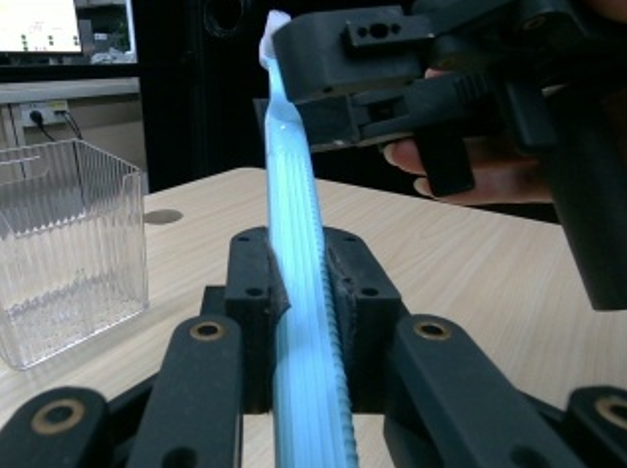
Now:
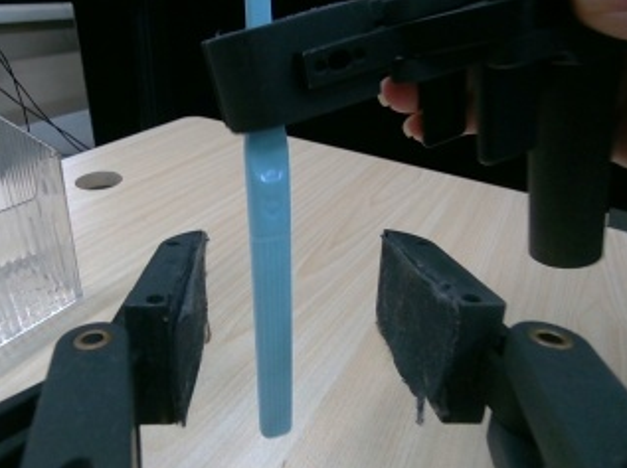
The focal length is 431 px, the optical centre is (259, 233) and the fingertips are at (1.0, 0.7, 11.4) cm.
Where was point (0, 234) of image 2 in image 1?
[83, 255]
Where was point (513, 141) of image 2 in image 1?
[545, 126]
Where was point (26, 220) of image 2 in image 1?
[104, 242]
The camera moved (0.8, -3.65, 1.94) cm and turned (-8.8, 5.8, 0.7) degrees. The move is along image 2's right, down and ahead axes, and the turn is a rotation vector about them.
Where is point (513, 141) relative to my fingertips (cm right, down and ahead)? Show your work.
Match in image 1: (545, 126)
Lens distortion: small
Without the rotation = (545, 126) rotated by (8.8, -5.8, -0.7) degrees = (497, 58)
Disparity in y = 58 - 141 = -83 px
Pixels from centre = 58 - 233 = -175 px
Depth = (focal length · move down - pixels from centre · move ahead) / disparity = (431 · (-3.65) - (-175) · 1.94) / (-83) = (-1573.15 - (-339.5)) / (-83) = -1233.65 / (-83) = 14.9 cm
Right of the camera = (x - centre x) · depth / focal length = (513 - 259) · 14.9 / 431 = 8.8 cm
Down from the camera = (y - centre y) · depth / focal length = (141 - 233) · 14.9 / 431 = -3.2 cm
Offset = (right, down, depth) - fingertips = (8.8, -3.2, 14.9) - (1.0, 0.7, 11.4) = (7.8, -3.9, 3.5) cm
Between the fingers? no
